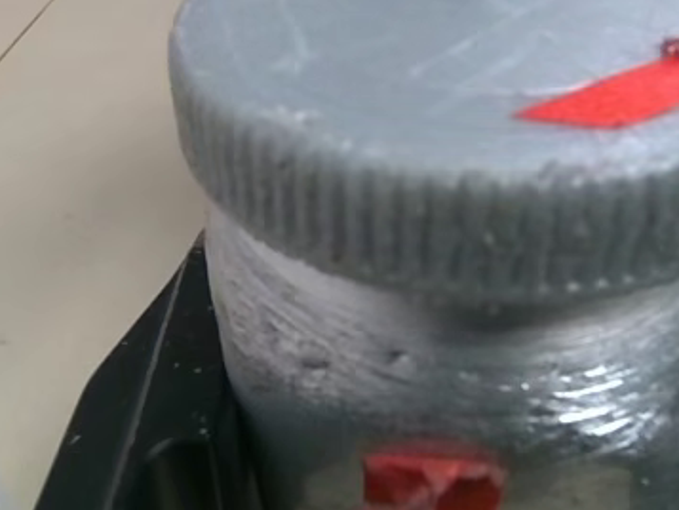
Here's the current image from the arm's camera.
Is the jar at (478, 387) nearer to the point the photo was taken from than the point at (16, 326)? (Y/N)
Y.
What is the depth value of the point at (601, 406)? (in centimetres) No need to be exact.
6 centimetres.
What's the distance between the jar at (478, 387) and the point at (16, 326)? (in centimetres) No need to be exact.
27 centimetres.
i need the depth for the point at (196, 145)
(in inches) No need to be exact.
2 inches.
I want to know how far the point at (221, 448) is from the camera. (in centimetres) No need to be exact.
6 centimetres.
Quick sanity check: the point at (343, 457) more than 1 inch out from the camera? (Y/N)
Y.
